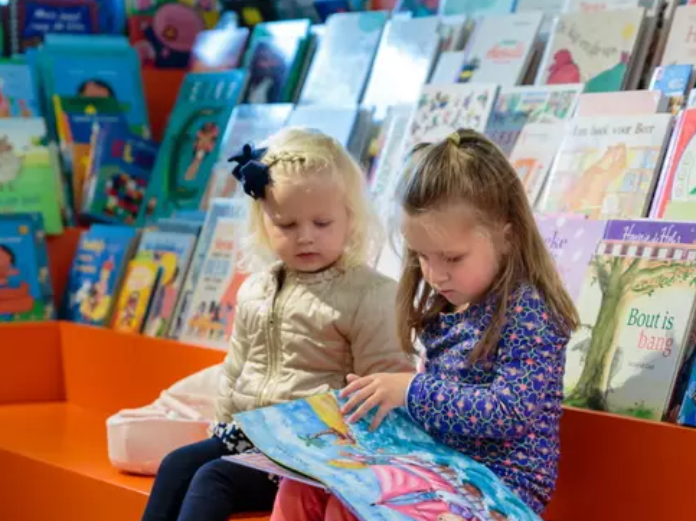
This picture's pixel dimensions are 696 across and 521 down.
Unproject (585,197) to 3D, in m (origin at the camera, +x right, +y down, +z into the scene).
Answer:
(0.55, -0.15, 3.38)

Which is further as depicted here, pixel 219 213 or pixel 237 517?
pixel 219 213

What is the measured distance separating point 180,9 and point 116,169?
78 cm

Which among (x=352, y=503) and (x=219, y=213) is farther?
(x=219, y=213)

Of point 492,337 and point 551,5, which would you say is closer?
point 492,337

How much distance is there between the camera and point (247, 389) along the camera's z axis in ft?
10.3

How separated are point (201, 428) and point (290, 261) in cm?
60

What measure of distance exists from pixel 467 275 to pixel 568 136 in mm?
929

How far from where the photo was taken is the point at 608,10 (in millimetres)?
3812

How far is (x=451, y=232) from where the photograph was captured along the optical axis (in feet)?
8.85

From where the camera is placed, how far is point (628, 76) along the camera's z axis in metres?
3.73

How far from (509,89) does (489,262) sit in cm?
120

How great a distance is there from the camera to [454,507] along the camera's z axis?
8.36 feet

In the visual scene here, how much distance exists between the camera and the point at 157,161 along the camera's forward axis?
5.11m

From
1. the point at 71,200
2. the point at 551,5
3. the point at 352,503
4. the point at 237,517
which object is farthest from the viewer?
the point at 71,200

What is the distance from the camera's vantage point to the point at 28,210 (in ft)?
16.1

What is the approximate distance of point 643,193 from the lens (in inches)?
129

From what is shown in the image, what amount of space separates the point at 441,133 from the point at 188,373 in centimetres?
98

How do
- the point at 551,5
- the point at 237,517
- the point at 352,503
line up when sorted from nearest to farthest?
the point at 352,503 → the point at 237,517 → the point at 551,5

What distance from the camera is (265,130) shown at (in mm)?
4666

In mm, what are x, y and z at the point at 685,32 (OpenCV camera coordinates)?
(839, -568, 3632)

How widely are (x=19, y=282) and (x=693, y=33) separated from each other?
2.35 meters

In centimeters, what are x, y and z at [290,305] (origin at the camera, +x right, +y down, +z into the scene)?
(-12, 10, 310)
